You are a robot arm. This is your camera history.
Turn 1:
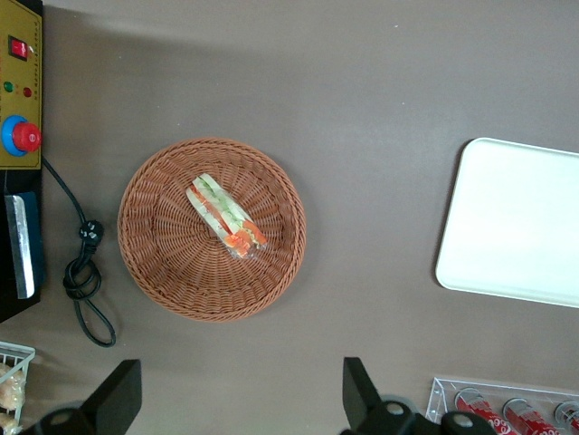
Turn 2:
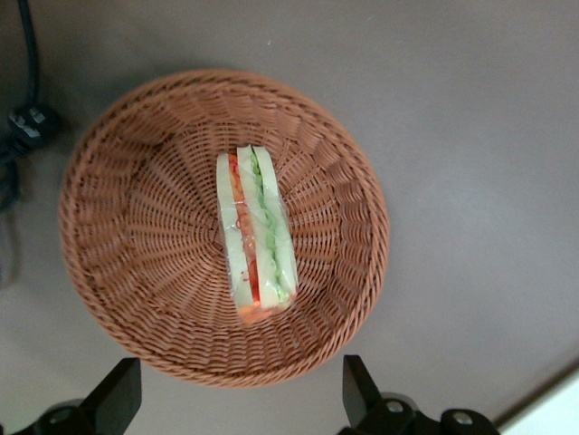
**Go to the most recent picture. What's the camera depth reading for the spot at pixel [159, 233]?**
about 0.339 m

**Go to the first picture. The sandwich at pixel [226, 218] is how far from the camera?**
about 0.532 m

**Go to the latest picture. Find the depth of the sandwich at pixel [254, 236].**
about 0.269 m

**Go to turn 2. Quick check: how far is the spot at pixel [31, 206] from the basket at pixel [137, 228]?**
about 0.119 m

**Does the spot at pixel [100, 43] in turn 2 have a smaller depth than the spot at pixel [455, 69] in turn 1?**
yes

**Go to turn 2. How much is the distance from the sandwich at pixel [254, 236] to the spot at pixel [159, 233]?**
about 0.122 m

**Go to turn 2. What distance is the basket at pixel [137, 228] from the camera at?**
about 0.336 m

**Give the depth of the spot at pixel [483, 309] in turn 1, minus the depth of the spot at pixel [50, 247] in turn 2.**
0.268 m

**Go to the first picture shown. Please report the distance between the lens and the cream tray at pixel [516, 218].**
about 0.614 m

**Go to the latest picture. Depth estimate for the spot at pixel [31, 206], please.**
about 0.354 m

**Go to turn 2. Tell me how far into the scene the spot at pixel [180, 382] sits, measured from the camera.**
about 0.406 m

